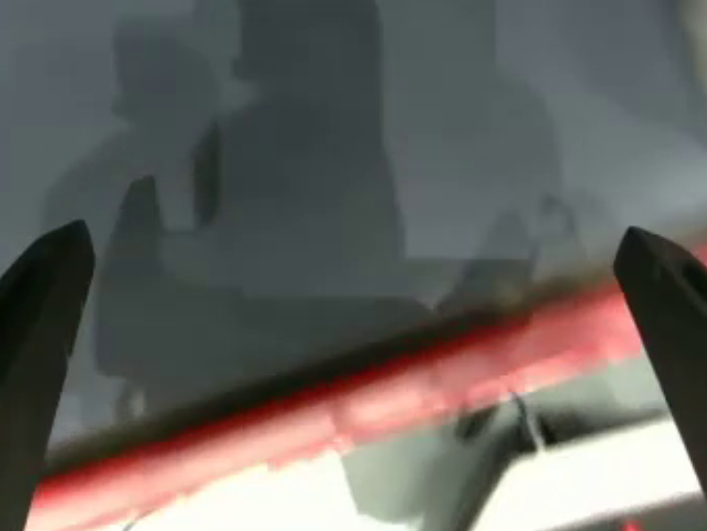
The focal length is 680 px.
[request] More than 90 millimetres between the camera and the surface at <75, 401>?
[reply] Yes.
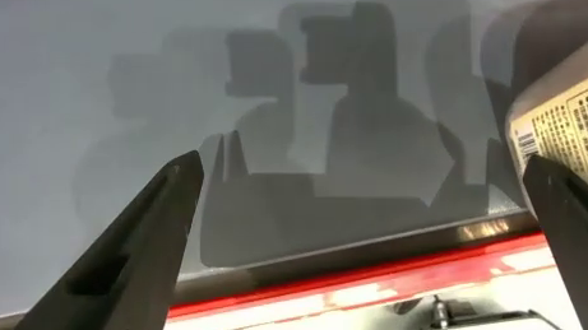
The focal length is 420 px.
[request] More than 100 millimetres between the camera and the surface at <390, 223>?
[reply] Yes.
